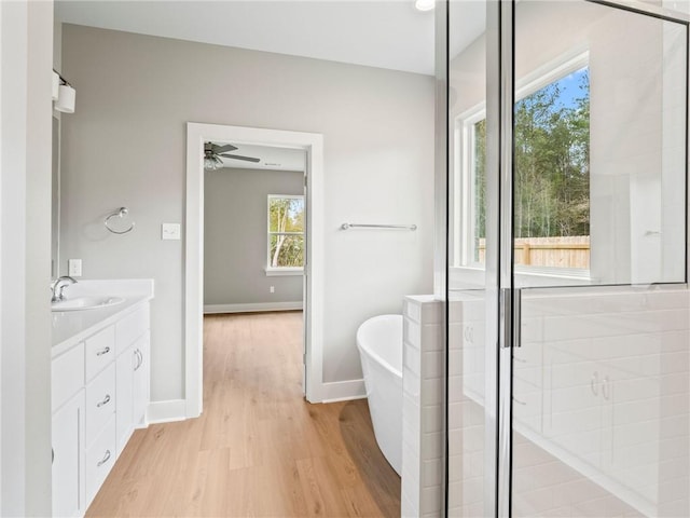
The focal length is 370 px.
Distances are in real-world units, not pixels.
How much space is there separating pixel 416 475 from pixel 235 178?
19.4 feet

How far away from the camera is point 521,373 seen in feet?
3.33

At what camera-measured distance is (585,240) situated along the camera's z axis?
993 millimetres

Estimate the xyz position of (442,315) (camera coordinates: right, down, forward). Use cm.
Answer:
(33, 19, 125)

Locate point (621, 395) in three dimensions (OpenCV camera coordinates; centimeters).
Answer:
(78, 38, 104)

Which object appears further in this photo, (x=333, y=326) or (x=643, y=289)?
(x=333, y=326)

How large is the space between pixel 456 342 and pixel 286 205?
5.83m

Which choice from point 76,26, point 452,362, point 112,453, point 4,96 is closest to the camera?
point 4,96

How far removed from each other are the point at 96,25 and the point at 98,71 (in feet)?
0.92

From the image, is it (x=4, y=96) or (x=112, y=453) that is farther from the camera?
(x=112, y=453)

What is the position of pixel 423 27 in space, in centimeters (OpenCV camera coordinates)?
(51, -150, 240)

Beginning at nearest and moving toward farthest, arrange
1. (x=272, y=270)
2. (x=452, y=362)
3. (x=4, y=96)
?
(x=4, y=96), (x=452, y=362), (x=272, y=270)

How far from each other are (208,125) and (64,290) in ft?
4.66

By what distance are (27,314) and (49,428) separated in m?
0.24

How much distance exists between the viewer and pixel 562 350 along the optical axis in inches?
40.4

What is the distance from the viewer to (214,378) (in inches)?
128

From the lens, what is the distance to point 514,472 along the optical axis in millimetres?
1034

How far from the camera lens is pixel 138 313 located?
2.21m

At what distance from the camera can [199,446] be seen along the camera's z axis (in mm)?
2176

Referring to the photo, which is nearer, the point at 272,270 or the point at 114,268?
the point at 114,268

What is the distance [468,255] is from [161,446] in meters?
2.11

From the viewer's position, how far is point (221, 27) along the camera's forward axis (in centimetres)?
238

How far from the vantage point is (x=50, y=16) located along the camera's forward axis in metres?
0.68
